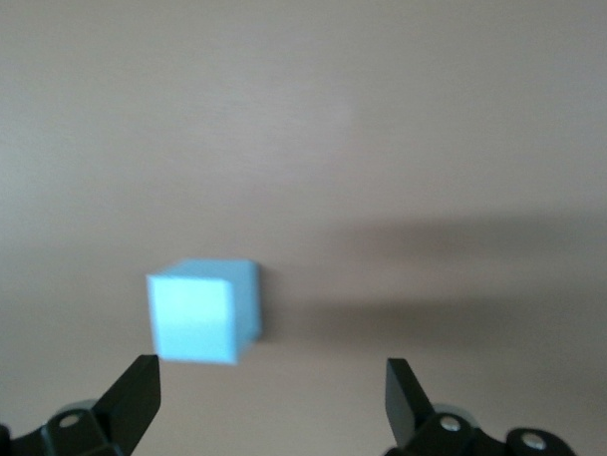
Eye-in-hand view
Depth-wise, which is further back, the surface at x=34, y=112 or the blue block near x=203, y=313?

the surface at x=34, y=112

Of the surface at x=519, y=121 and the surface at x=210, y=367, which is a longer way from the camera?

the surface at x=210, y=367

depth of the surface at x=81, y=49
No need to be exact.

~32 cm

If you measured straight from the blue block near x=203, y=313 to the surface at x=81, y=49 with a ruler, what would you get? No need to be exact.

~25 cm

How far away from the viewer does the surface at x=353, y=160 sit? No need to be exact.

~30 cm

Does the surface at x=330, y=218 sit beyond the 19 cm mark from the camera? Write 1 for yes and 0 for no.

1

What distance separates the surface at x=505, y=191 from the camera? No need to be exact.

~28 cm

Estimate, in the real 3D scene, the distance from the surface at x=34, y=112 to the surface at x=519, y=121. No need to be exact.

~40 cm

